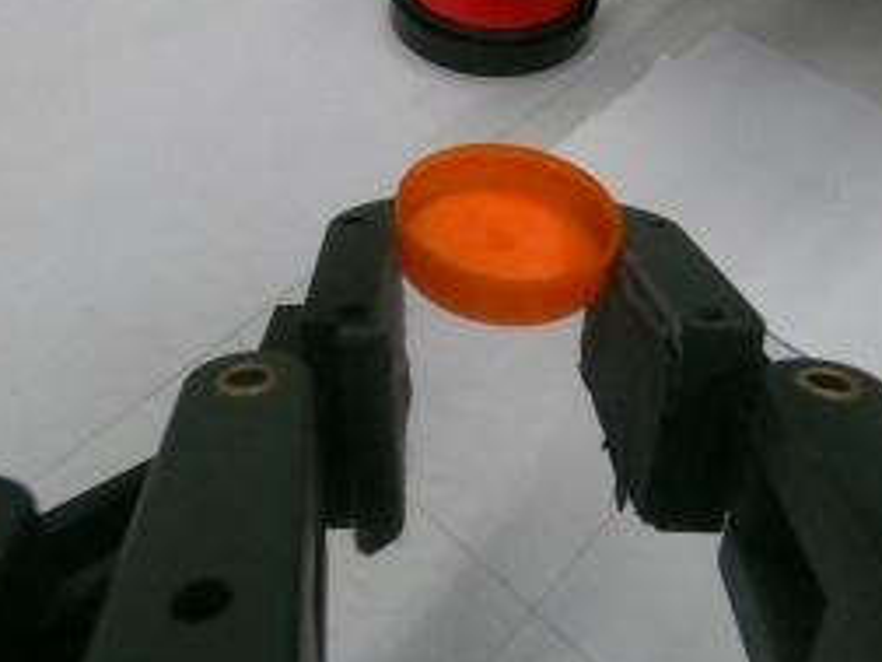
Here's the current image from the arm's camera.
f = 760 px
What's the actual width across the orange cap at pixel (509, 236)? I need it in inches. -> It's about 1.2 in across.
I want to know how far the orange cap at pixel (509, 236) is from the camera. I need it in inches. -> 4.2 in.
